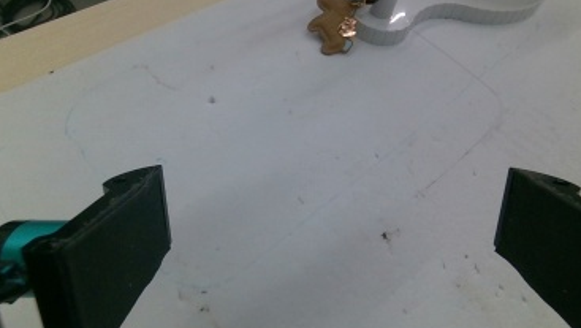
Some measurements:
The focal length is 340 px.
Prompt: Length of the straight line joining the point at (572, 225) and the gingerbread charm near (334, 22)?
Response: 25.9 cm.

Prompt: How much distance separates the camera from the gingerbread charm near (334, 22)?
Response: 29.2 cm.

Prompt: What's the depth of the point at (249, 154) in this frame?
Response: 23.8 cm.

Prompt: Find the distance between the point at (531, 257) and the camera.
Response: 8.3 cm.

Prompt: What's the range from the camera to the point at (193, 7)?
Response: 33.8 cm.

